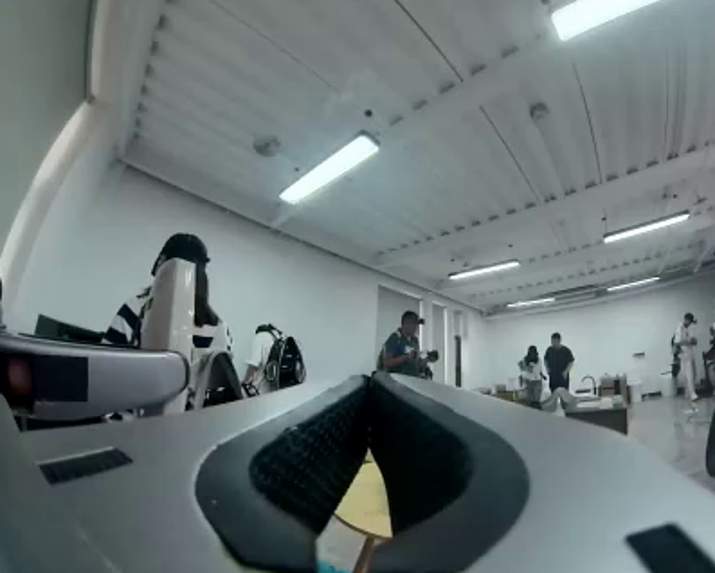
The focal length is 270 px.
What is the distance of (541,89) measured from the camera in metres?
1.49

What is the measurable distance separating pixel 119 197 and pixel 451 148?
3779 millimetres

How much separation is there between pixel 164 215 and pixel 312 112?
7.618 feet

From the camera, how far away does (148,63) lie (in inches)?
58.43

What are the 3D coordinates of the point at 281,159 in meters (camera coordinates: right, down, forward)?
(-0.817, -1.318, 2.624)

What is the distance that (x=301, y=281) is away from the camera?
4176mm

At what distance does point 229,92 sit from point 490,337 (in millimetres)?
7228

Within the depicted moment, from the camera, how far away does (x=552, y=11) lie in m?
0.74

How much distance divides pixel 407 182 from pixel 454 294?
3.88m

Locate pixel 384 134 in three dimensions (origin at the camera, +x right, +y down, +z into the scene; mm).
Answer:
(232, -1318, 2126)

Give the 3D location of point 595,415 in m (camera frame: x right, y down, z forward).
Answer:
(1.911, 1.151, 1.758)

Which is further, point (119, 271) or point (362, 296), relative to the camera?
point (362, 296)

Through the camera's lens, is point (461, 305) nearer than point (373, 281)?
No

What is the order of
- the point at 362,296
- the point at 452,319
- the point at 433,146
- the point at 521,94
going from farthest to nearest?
the point at 452,319 > the point at 362,296 > the point at 433,146 > the point at 521,94

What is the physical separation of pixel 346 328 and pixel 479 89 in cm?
395.1

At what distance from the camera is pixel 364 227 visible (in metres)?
3.98

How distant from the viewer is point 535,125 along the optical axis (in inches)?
72.10

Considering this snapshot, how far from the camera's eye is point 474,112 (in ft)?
5.99

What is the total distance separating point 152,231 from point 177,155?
0.96 meters

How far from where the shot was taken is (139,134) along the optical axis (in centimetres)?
229.8

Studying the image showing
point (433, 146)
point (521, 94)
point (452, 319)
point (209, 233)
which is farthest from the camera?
point (452, 319)

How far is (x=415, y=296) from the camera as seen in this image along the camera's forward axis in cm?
586.8

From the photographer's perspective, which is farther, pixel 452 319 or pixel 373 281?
pixel 452 319
